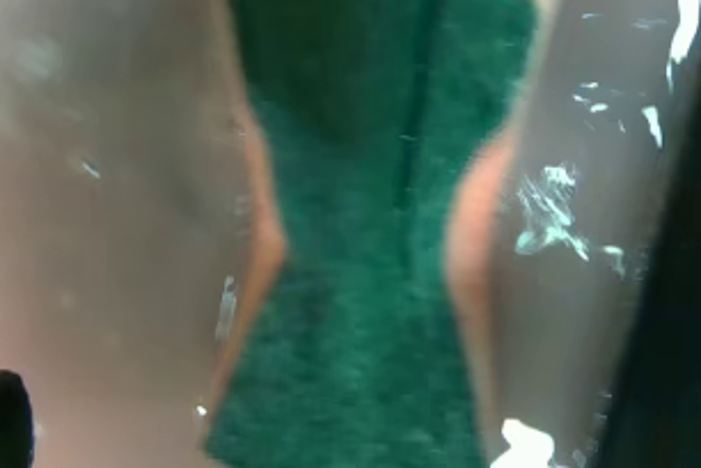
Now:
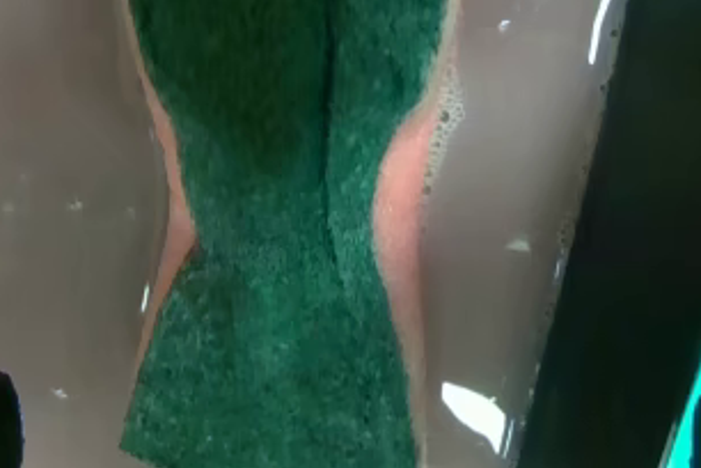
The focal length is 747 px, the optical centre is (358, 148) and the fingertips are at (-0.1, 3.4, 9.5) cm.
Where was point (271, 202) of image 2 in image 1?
[357, 220]
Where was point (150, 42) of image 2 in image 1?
[249, 62]
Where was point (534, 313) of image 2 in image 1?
[613, 338]
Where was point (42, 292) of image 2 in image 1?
[132, 297]
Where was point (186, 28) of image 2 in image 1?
[285, 49]
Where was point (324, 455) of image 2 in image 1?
out of view
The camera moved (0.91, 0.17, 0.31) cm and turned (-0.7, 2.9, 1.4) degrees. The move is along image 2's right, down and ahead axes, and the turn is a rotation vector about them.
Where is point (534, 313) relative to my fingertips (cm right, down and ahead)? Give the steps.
Same point in image 1: (613, 338)
Lens distortion: small
Corrected for the turn = (613, 338) rotated by (0.7, -2.9, -1.4) degrees = (575, 320)
Shift in x = 575 - 534 = 41 px
Pixels from centre = 575 - 358 = 217 px
Depth = (focal length * move right - pixels from centre * move ahead) / shift = (747 * 0.91 - 217 * 0.31) / 41 = (679.77 - 67.27) / 41 = 612.5 / 41 = 14.9 cm
Right of the camera = (x - centre x) * depth / focal length = (534 - 358) * 14.9 / 747 = 3.5 cm
Down from the camera = (y - centre y) * depth / focal length = (313 - 148) * 14.9 / 747 = 3.3 cm
Offset = (right, down, depth) - fingertips = (3.5, 3.3, 14.9) - (-0.1, 3.4, 9.5) = (3.6, -0.1, 5.4) cm
If I closed now, would that point be between the fingertips? no
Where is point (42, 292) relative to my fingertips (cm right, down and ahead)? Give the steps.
Same point in image 1: (132, 297)
Lens distortion: small
Corrected for the turn = (132, 297) rotated by (0.7, -2.9, -1.4) degrees = (94, 296)
Shift in x = 94 - 42 = 52 px
Pixels from centre = 94 - 358 = -264 px
Depth = (focal length * move right - pixels from centre * move ahead) / shift = (747 * 0.91 - (-264) * 0.31) / 52 = (679.77 - (-81.84)) / 52 = 761.61 / 52 = 14.6 cm
Right of the camera = (x - centre x) * depth / focal length = (42 - 358) * 14.6 / 747 = -6.2 cm
Down from the camera = (y - centre y) * depth / focal length = (292 - 148) * 14.6 / 747 = 2.8 cm
Offset = (right, down, depth) - fingertips = (-6.2, 2.8, 14.6) - (-0.1, 3.4, 9.5) = (-6.1, -0.6, 5.1) cm
If I closed now, would that point be between the fingertips? no
